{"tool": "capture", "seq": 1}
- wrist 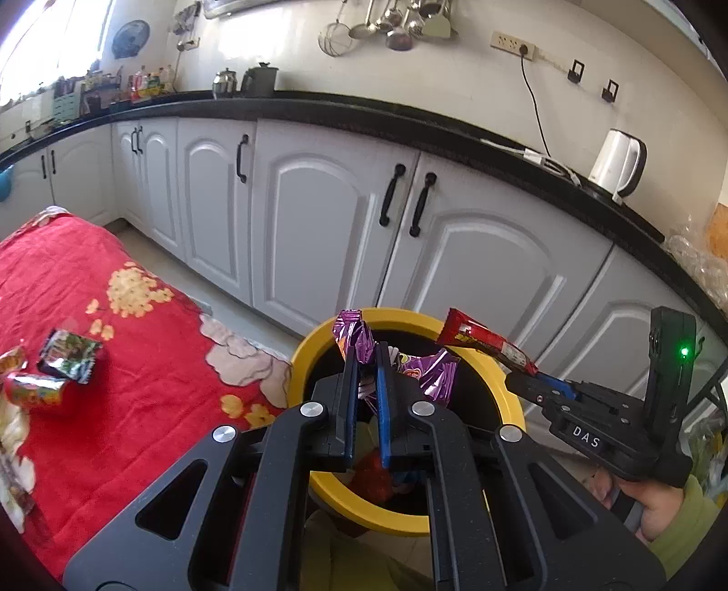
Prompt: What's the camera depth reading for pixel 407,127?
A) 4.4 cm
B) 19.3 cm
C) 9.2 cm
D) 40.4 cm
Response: D

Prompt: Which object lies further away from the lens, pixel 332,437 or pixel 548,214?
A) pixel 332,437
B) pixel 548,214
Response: B

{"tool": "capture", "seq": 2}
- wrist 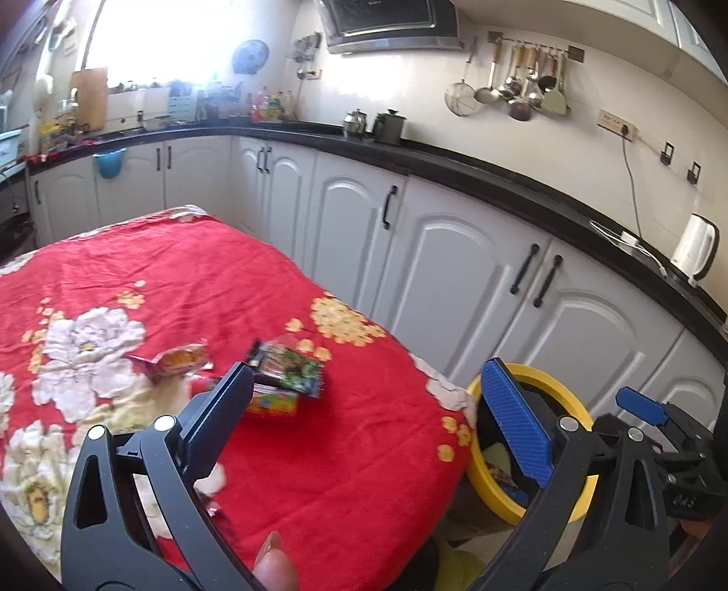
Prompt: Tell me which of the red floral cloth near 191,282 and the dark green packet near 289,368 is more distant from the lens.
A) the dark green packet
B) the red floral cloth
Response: B

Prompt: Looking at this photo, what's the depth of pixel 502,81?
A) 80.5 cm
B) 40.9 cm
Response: A

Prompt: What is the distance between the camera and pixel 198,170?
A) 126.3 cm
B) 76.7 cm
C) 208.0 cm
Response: A

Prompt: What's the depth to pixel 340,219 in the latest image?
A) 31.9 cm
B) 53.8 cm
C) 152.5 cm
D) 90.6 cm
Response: D

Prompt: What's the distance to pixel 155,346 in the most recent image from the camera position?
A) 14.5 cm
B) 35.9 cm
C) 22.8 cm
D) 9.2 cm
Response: C

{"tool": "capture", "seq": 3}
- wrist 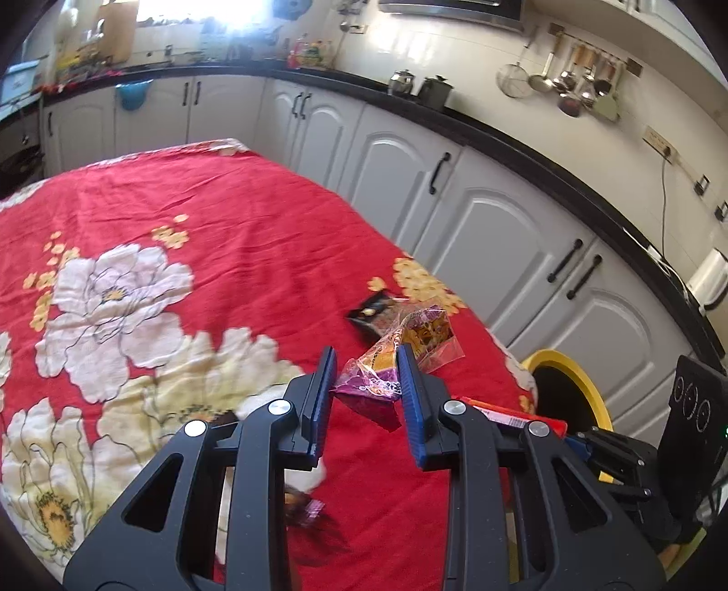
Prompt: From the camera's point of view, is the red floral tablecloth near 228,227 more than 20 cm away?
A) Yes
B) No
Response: A

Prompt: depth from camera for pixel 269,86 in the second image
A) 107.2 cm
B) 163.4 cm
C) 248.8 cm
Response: B

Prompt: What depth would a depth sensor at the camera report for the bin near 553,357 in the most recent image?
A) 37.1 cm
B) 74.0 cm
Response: A

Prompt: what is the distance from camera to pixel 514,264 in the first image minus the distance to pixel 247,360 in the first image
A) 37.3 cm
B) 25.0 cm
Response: B

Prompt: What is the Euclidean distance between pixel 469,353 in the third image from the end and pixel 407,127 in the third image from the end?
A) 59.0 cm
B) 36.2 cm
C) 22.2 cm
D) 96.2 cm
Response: B

